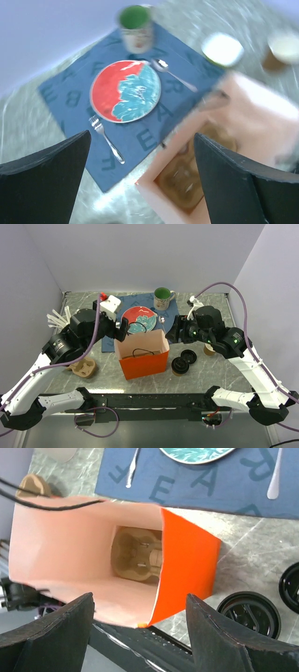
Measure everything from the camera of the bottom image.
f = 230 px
the brown cup carrier at 137,554 left/right from fingers: 0.017 metres to the left
fingertip approach distance the brown cup carrier at 137,554: 0.249 metres
